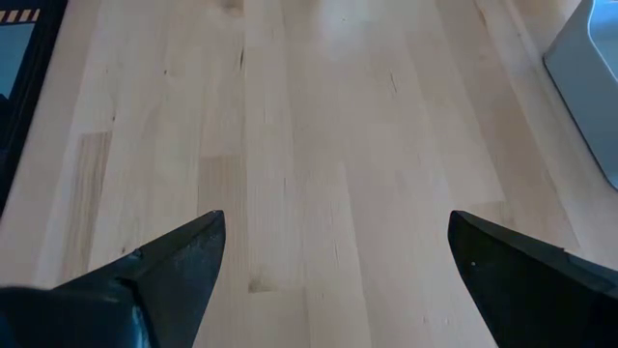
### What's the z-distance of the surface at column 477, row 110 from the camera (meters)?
about 0.303 meters

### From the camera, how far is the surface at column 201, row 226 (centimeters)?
about 8.8 centimeters

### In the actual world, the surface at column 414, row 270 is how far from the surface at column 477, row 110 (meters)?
about 0.169 meters

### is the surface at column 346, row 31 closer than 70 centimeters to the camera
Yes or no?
yes

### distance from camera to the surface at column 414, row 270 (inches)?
about 9.7 inches

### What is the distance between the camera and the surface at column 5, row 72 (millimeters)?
about 350 millimeters

